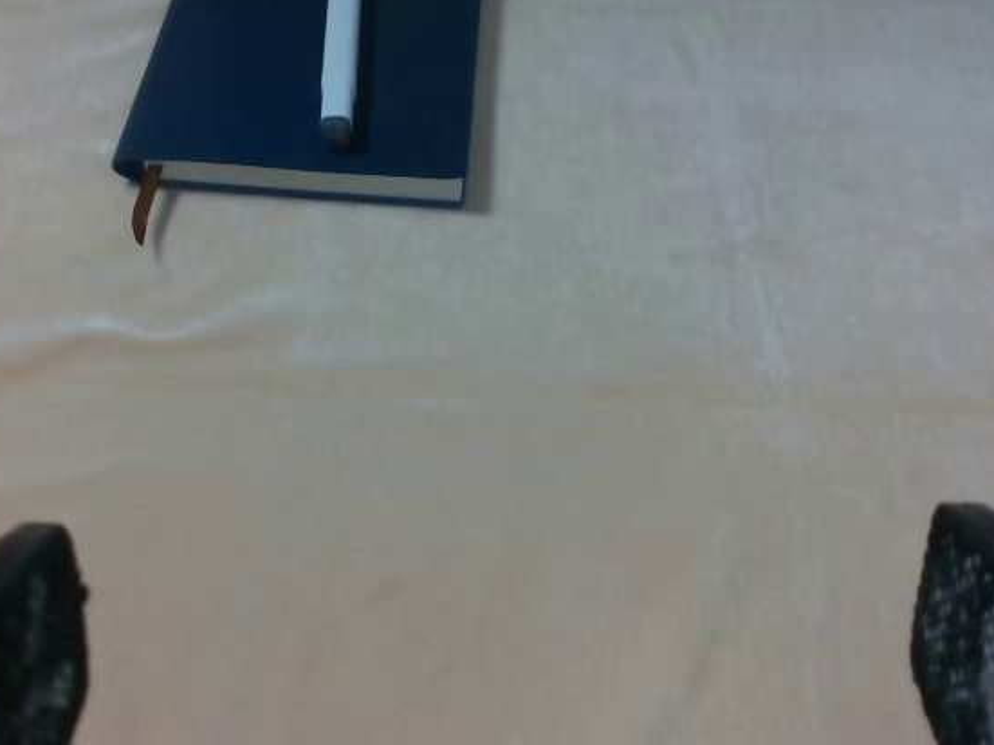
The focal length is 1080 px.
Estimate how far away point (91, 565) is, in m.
0.384
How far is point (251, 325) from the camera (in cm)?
45.0
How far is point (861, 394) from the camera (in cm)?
44.2
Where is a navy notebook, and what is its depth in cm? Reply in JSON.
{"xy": [226, 109], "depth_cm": 50.2}
